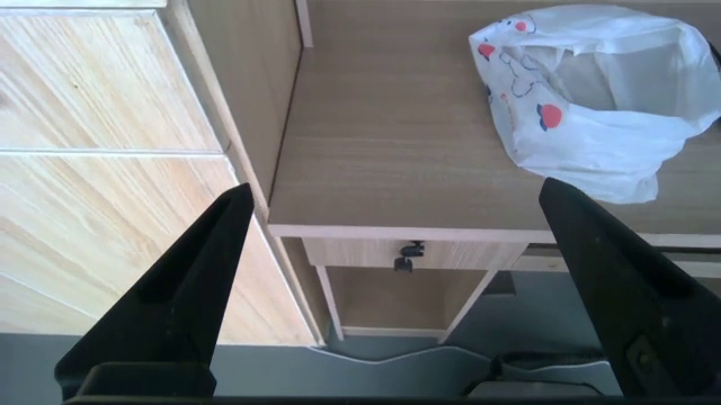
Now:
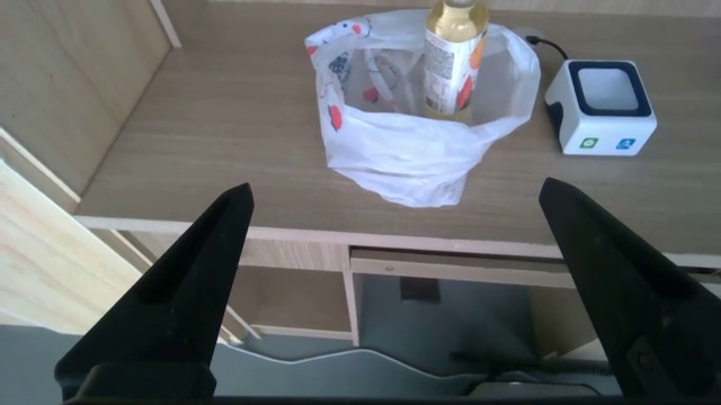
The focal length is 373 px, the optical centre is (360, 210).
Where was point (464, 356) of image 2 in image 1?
[547, 348]
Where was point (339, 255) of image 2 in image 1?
[512, 254]
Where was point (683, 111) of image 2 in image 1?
out of view
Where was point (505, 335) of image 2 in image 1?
[584, 326]
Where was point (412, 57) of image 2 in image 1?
[557, 54]
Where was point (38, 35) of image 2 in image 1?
[252, 40]
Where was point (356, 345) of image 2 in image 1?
[441, 343]
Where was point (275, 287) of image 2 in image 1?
[358, 288]
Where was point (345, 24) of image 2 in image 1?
[509, 21]
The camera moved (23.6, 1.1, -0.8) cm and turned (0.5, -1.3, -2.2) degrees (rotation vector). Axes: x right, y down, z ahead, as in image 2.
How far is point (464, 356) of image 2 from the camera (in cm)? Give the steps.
Match in image 1: (547, 348)
Lens distortion: small
Corrected for the turn = (547, 348) rotated by (-0.5, 1.3, 2.2) degrees = (553, 361)
Shift in x = 553 - 464 = 89 px
Pixels from centre = 553 - 360 = 193 px
Depth = (focal length · move right - pixels from centre · move ahead) / shift = (373 · 23.6 - 193 · (-0.8)) / 89 = (8802.8 - (-154.4)) / 89 = 8957.2 / 89 = 100.6 cm
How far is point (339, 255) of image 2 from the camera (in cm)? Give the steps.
Match in image 1: (512, 254)
Lens distortion: small
Corrected for the turn = (512, 254) rotated by (-0.5, 1.3, 2.2) degrees = (520, 264)
Shift in x = 520 - 339 = 181 px
Pixels from centre = 520 - 360 = 160 px
Depth = (focal length · move right - pixels from centre · move ahead) / shift = (373 · 23.6 - 160 · (-0.8)) / 181 = (8802.8 - (-128)) / 181 = 8930.8 / 181 = 49.3 cm
